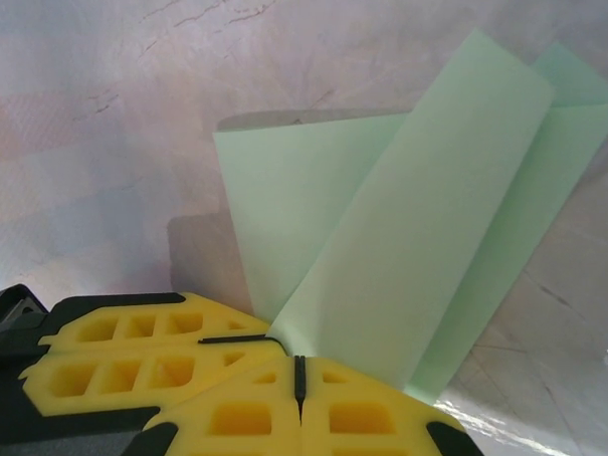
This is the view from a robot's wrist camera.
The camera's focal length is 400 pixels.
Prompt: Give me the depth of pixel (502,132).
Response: Around 6.3 centimeters.

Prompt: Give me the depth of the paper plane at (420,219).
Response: Around 7.6 centimeters.

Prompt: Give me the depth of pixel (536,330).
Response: Around 7.3 centimeters.

